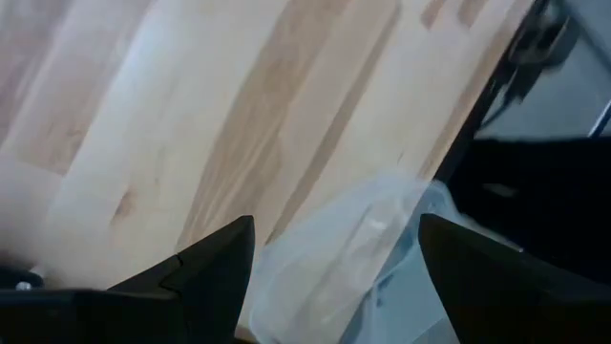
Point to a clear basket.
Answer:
[353, 253]

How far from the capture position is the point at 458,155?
14.02 inches

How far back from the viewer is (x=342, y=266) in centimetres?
34.6

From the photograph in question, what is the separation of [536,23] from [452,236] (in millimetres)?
361

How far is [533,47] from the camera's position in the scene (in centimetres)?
31.2

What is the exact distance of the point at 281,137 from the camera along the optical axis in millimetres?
292

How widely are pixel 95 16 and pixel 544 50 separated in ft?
1.300

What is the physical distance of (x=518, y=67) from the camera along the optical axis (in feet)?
1.049

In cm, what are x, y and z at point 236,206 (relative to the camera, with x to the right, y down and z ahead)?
(-6.9, 3.0, 29.4)

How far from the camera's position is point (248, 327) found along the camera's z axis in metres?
0.328

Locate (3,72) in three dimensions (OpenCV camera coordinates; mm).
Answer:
(-220, -74, 221)

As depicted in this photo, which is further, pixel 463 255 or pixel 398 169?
pixel 398 169

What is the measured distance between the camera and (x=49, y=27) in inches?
8.78

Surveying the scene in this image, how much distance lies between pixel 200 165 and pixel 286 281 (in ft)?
0.499

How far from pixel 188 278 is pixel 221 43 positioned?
0.791 feet

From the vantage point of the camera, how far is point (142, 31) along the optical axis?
24.0 centimetres

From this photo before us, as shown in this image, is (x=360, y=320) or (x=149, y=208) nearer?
(x=149, y=208)

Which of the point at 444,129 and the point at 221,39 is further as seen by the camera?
the point at 444,129
